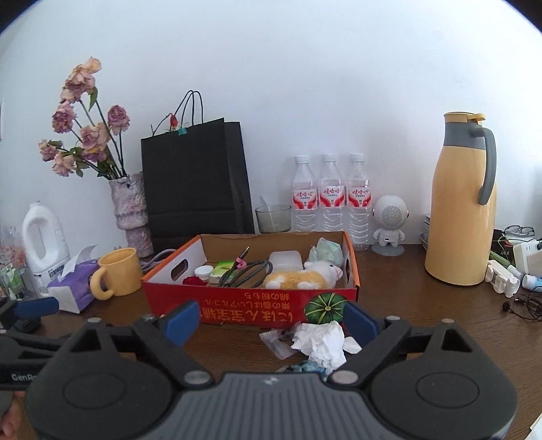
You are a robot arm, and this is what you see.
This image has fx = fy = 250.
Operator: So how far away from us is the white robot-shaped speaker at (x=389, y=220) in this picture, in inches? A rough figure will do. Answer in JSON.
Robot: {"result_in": 21}
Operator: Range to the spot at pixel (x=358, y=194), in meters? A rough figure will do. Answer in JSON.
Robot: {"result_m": 0.54}
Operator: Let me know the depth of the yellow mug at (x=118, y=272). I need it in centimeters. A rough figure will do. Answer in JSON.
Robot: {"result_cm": 45}
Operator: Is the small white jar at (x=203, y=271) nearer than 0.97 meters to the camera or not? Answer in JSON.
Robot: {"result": true}
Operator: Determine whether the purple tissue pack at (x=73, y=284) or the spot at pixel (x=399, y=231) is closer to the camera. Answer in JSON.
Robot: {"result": "purple tissue pack at (x=73, y=284)"}
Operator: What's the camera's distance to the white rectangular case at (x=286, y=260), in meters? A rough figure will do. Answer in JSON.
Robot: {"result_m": 0.46}
